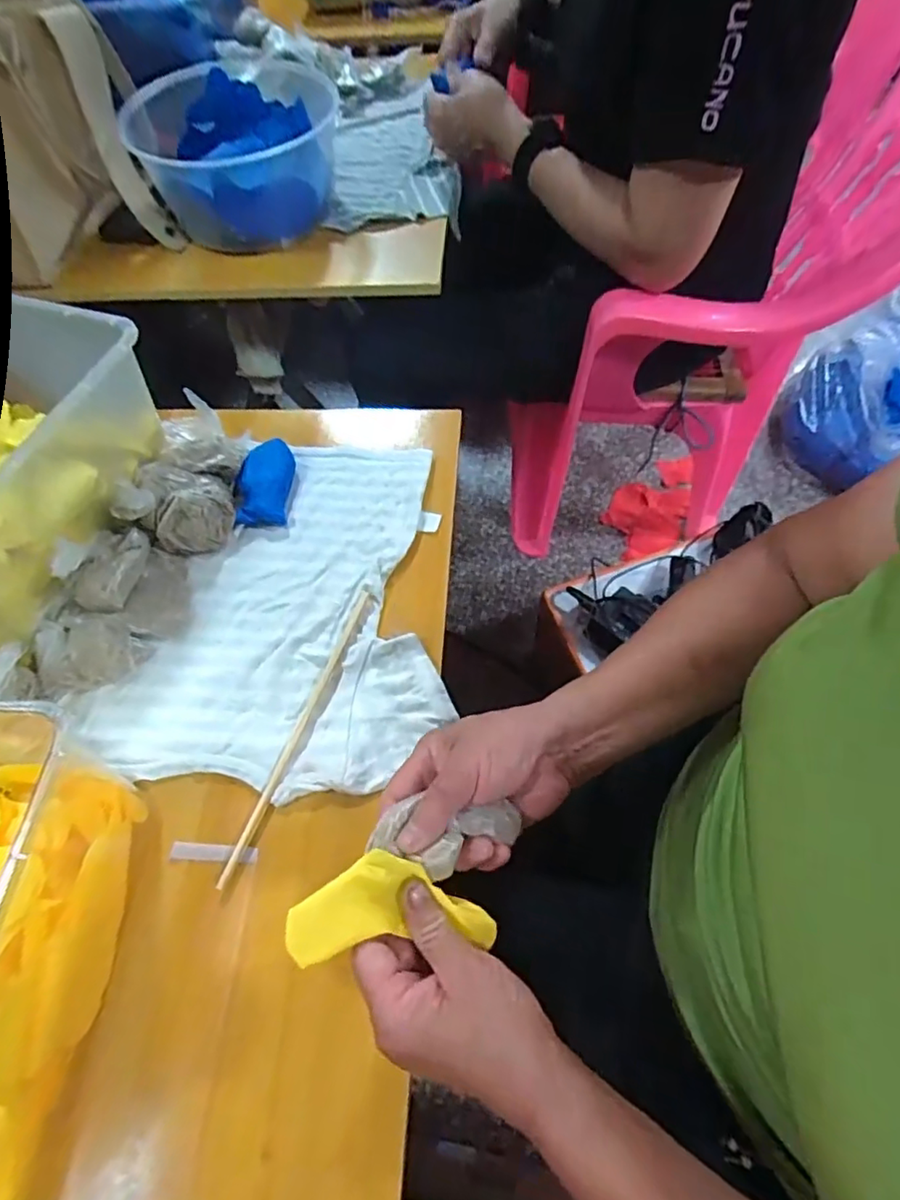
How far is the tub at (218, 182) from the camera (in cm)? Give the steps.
Edges: (117, 119), (338, 119)
True size: about 25.1 cm
Size in pixels = 338 - 117 = 221 px
Focal length: about 580 px
Depth = focal length * true size / size in pixels = 580 * 25.1 / 221 = 65.9 cm
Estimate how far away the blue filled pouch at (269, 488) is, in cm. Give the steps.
Edges: (273, 439), (256, 528)
True size: about 8.3 cm
Size in pixels = sqrt((273 - 256)^2 + (528 - 439)^2) = 91 px
Depth = focal length * true size / size in pixels = 580 * 8.3 / 91 = 52.9 cm
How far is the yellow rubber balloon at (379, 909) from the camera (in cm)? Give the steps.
Edges: (284, 941), (494, 921)
True size: about 11.2 cm
Size in pixels = sqrt((494 - 284)^2 + (941 - 921)^2) = 211 px
Depth = focal length * true size / size in pixels = 580 * 11.2 / 211 = 30.8 cm
